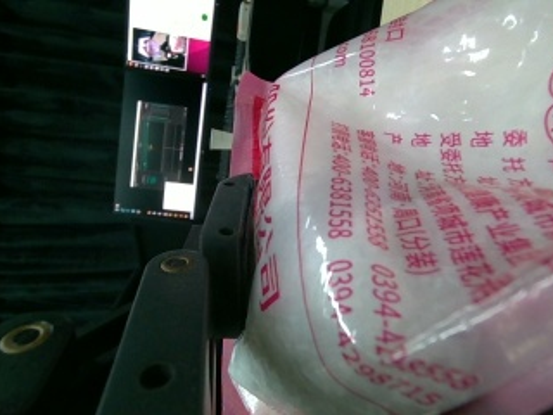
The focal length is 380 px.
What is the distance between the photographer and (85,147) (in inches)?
74.48

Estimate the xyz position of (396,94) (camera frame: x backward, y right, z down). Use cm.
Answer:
(-11.5, 3.7, -3.5)

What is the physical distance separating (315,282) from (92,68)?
2.112m

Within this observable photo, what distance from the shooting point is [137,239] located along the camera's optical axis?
195.6 cm

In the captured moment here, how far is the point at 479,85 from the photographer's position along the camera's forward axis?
0.325ft

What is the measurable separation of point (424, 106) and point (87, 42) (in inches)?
83.32

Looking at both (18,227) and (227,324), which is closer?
(227,324)

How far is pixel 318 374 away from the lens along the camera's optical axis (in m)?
0.069

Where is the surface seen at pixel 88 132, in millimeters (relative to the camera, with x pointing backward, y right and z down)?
(-1880, -946, -380)

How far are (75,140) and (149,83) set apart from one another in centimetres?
53.3

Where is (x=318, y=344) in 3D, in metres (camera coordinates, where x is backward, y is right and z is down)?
(-0.069, 0.008, 0.025)

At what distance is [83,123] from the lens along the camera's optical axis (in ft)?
6.144

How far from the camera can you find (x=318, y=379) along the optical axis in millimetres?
70

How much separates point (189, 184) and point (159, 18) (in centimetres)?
74.6

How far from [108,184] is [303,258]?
204.9 cm

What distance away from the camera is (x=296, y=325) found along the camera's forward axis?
0.238 feet

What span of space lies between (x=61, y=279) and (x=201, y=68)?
133.9 cm

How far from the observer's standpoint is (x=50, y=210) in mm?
1938

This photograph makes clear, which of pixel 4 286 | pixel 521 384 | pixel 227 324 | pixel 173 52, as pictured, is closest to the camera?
pixel 521 384

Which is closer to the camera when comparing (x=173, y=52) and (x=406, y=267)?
(x=406, y=267)

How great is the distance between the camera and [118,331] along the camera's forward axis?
73mm

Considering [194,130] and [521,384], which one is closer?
[521,384]

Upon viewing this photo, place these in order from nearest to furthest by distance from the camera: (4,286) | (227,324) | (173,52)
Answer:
(227,324)
(173,52)
(4,286)
